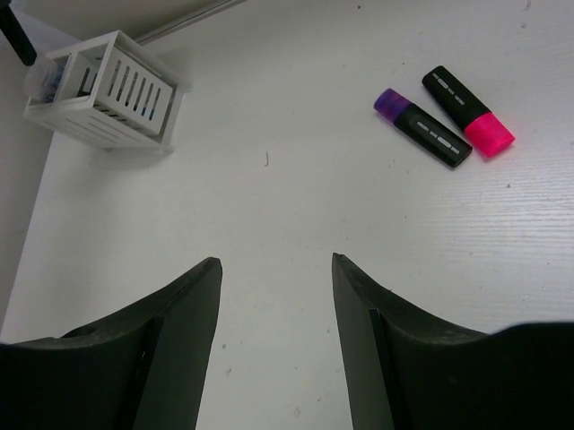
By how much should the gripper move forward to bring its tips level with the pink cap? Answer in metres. 0.161 m
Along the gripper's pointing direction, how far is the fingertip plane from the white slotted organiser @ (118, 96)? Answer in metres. 0.326 m
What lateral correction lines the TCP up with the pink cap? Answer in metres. Right by 0.175 m
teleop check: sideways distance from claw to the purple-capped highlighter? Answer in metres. Right by 0.120 m
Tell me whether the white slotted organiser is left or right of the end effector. Left
